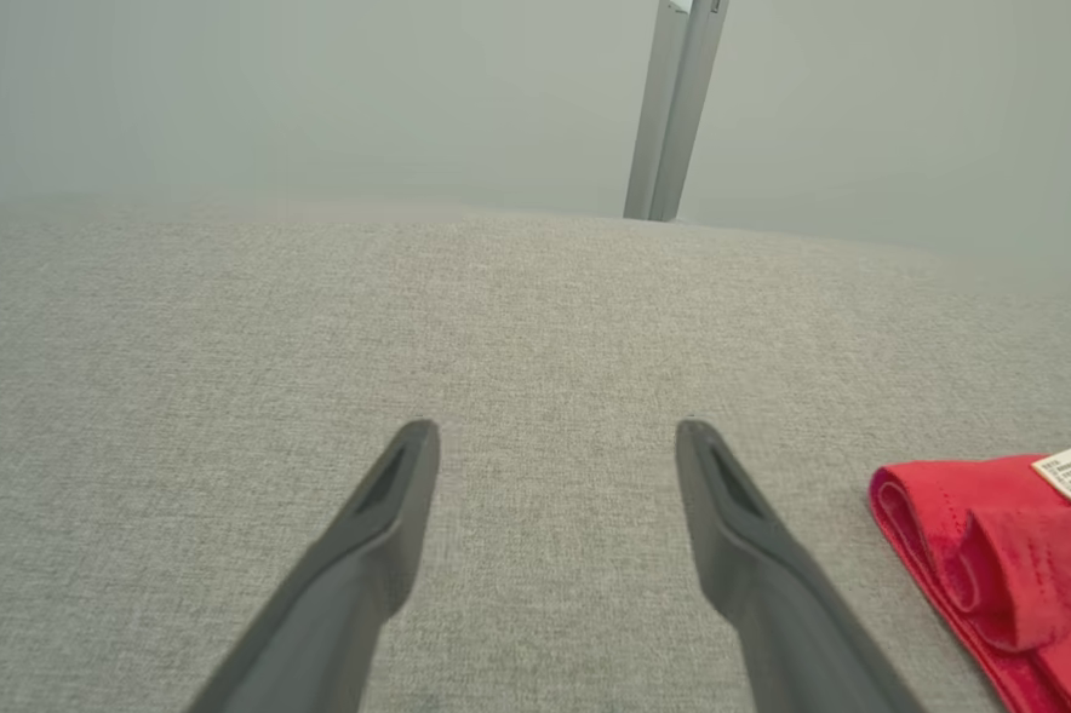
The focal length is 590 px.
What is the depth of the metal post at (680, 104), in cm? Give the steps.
True size ≈ 7.0 cm
Edges: (644, 96), (703, 110)
Size in pixels = √((703 - 644)² + (110 - 96)²) = 61 px
Depth = focal length × true size / size in pixels = 590 × 7.0 / 61 = 67.7 cm
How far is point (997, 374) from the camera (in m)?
0.279
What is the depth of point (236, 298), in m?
0.279
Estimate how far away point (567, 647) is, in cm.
16.3
